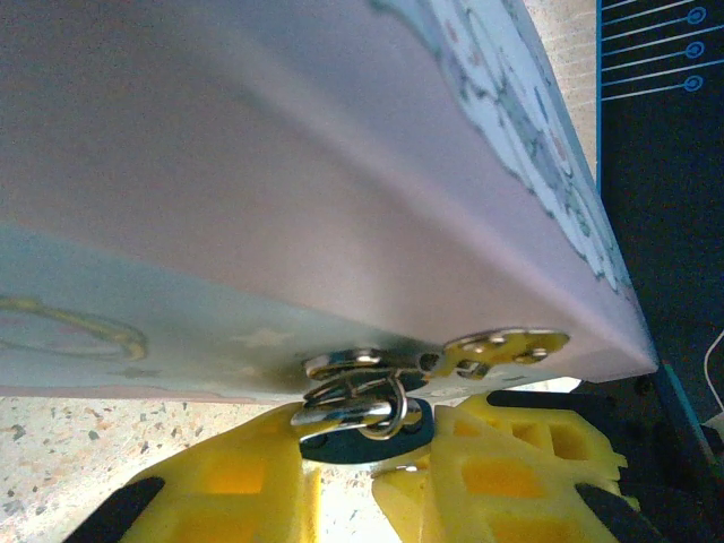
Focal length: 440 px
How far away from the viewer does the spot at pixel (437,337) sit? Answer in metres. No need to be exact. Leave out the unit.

0.07

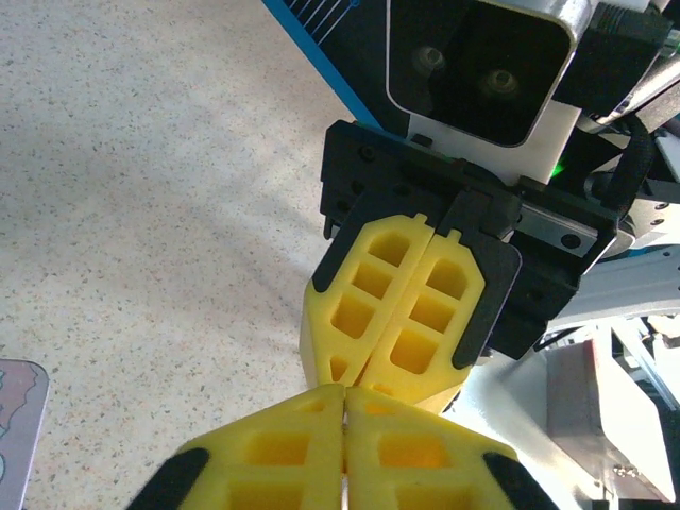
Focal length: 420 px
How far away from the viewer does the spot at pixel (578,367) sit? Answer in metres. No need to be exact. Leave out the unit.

0.72

